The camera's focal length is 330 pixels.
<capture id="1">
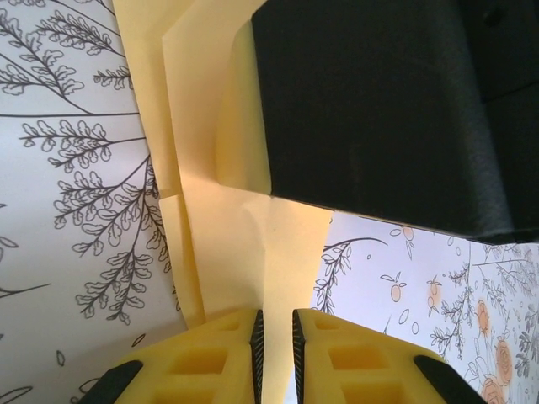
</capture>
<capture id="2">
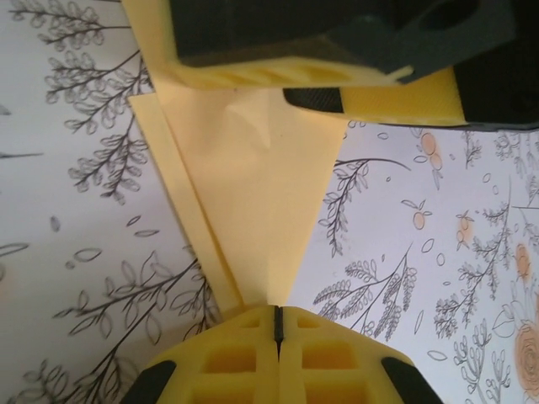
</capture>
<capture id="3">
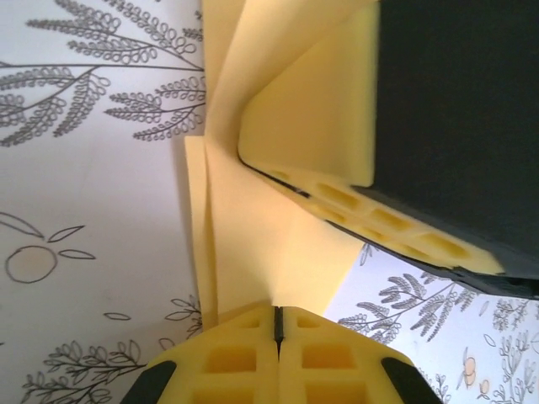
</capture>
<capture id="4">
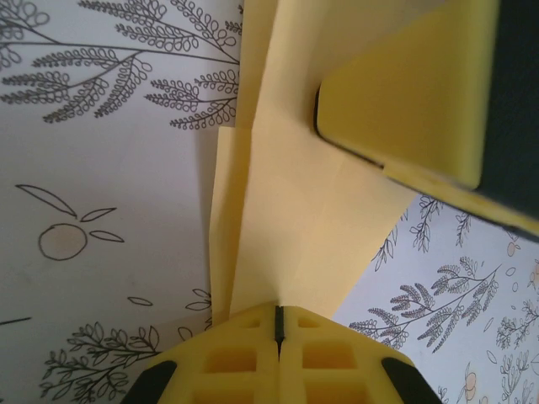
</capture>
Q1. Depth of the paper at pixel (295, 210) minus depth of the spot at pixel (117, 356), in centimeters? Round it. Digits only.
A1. 2

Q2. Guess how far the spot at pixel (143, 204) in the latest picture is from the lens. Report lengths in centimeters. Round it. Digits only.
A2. 8

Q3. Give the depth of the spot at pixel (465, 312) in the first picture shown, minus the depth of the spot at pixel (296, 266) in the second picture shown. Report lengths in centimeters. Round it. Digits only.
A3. 10

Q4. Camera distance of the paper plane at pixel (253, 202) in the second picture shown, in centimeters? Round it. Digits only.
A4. 10

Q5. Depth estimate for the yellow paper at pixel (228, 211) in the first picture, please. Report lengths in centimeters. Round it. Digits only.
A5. 10

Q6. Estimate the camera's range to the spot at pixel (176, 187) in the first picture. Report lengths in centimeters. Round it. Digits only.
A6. 10

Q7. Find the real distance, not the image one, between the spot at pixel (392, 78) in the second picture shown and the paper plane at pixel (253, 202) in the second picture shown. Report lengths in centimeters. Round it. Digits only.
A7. 6

